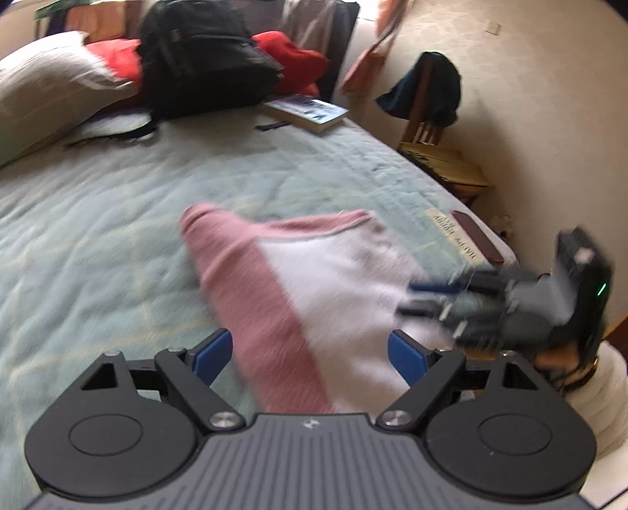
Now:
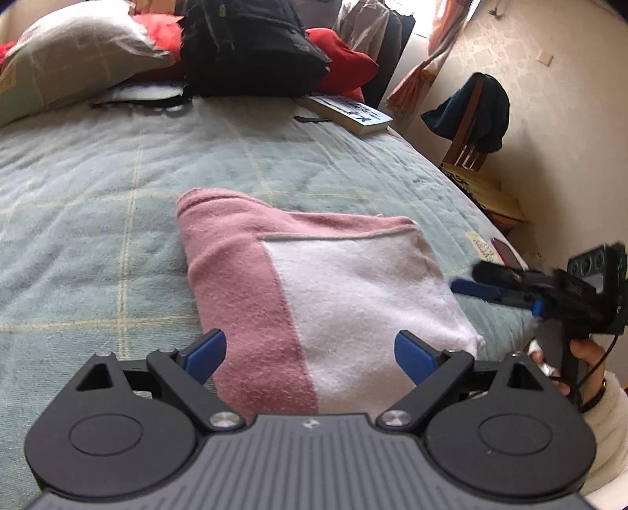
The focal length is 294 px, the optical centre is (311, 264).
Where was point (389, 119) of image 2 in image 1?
[344, 111]
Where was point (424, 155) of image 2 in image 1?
[382, 140]
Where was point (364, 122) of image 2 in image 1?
[320, 120]
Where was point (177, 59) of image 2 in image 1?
[140, 88]
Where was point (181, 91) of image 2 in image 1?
[148, 118]
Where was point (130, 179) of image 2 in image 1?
[125, 213]
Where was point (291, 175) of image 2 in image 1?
[263, 187]
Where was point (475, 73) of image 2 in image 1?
[424, 53]
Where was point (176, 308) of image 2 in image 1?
[192, 317]
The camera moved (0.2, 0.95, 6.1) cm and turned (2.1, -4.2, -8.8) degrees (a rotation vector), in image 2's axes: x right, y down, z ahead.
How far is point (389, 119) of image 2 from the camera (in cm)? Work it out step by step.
In image 1: (344, 111)
Lens distortion: too large to triangulate
Estimated depth ~ 81.8 cm
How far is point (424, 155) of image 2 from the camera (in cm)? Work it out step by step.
In image 1: (382, 140)
Lens distortion: too large to triangulate
Estimated depth ~ 174.8 cm
